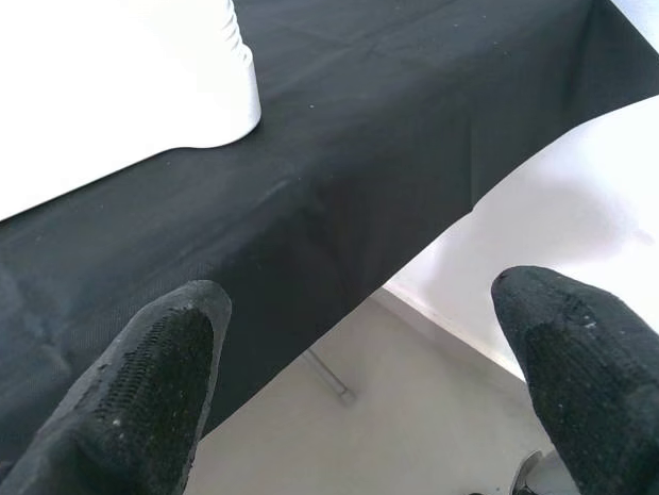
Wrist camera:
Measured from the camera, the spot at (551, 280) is 3 inches away.
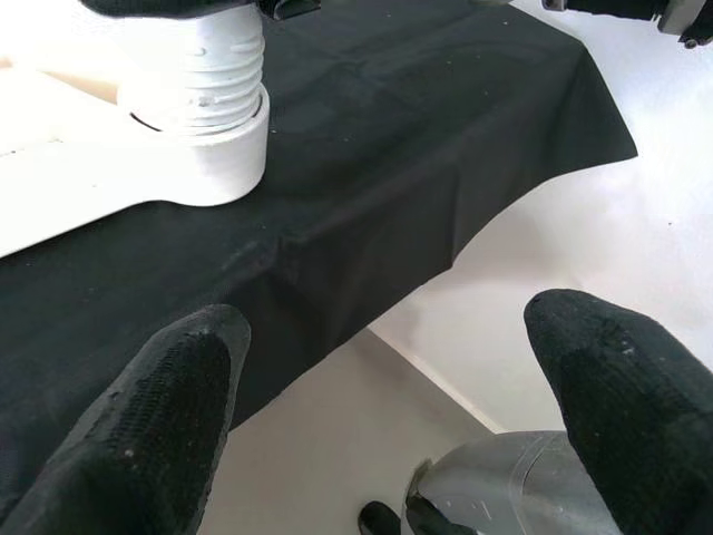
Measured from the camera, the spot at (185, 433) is 3 inches away.
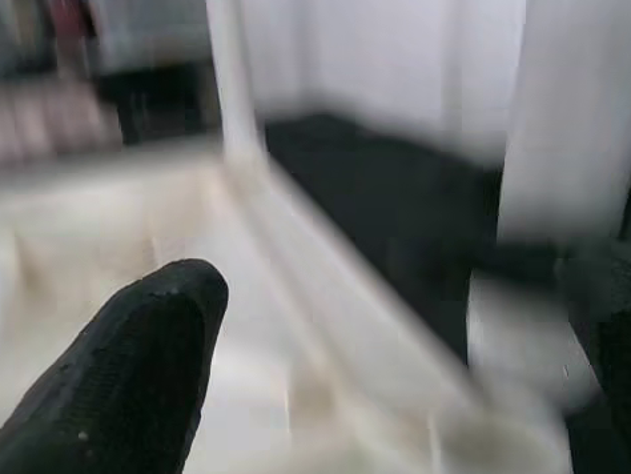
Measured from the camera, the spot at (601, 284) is 3 inches away.
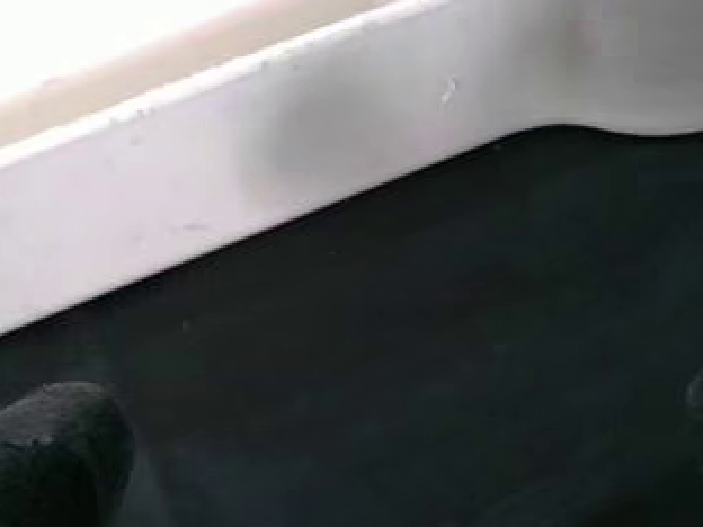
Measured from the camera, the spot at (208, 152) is 7 inches away.
